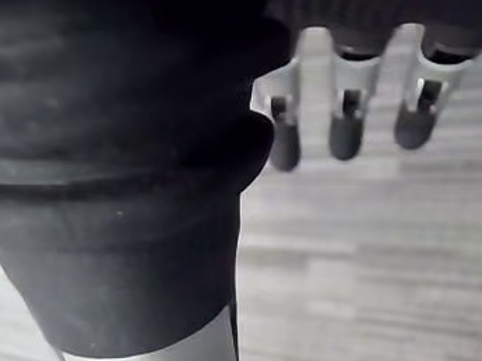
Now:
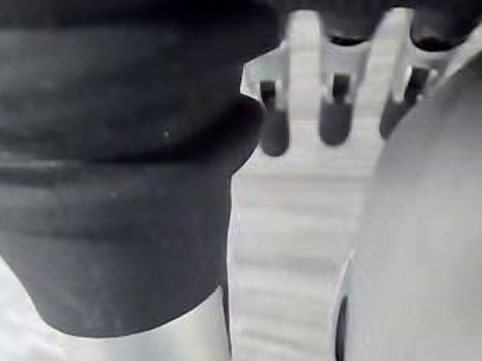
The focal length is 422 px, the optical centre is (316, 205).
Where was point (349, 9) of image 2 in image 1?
on the gripper
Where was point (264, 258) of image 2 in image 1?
hidden
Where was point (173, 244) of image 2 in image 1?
on the gripper
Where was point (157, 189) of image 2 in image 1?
on the gripper
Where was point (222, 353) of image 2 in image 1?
on the gripper
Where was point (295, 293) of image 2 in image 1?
hidden
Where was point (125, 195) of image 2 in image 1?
on the gripper
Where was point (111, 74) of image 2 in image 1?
on the gripper
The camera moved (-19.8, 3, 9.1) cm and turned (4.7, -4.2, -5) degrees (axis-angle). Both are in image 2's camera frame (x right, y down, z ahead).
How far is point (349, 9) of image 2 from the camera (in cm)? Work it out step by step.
Match in image 1: it moves with the camera, so can't triangulate
Estimated depth ≈ 8.0 cm
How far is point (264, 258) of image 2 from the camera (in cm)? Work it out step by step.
Match in image 1: hidden, so can't triangulate
Estimated depth ≈ 70.1 cm
